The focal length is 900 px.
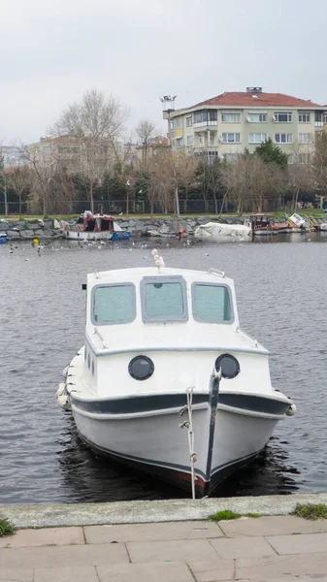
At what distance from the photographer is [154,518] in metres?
9.15

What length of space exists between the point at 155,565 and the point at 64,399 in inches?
368

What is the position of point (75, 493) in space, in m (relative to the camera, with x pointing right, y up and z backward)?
(-1.45, -3.33, -14.88)

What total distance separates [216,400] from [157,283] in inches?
148

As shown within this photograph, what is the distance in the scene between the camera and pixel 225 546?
834cm

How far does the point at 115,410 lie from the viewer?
14.0 metres

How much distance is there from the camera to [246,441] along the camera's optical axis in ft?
47.3

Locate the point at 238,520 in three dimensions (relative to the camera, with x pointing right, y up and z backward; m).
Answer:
(0.75, -2.31, -9.08)

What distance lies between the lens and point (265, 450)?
658 inches

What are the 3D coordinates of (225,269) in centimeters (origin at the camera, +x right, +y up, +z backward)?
(410, 144, -5959)

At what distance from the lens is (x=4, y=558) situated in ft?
26.5

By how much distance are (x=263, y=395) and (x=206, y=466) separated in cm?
153

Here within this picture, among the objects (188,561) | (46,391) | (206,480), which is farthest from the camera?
(46,391)

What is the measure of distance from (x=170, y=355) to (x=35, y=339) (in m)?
17.0

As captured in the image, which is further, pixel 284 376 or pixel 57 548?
pixel 284 376

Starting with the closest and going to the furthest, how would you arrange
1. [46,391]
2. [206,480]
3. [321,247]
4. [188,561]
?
[188,561], [206,480], [46,391], [321,247]

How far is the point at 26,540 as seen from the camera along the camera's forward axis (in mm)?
8578

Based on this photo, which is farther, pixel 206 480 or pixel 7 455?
pixel 7 455

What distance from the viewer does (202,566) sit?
7.87 meters

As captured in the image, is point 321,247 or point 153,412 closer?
point 153,412

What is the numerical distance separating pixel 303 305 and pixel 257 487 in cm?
2479

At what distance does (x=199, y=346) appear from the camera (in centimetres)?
1388

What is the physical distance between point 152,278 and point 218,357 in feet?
8.39
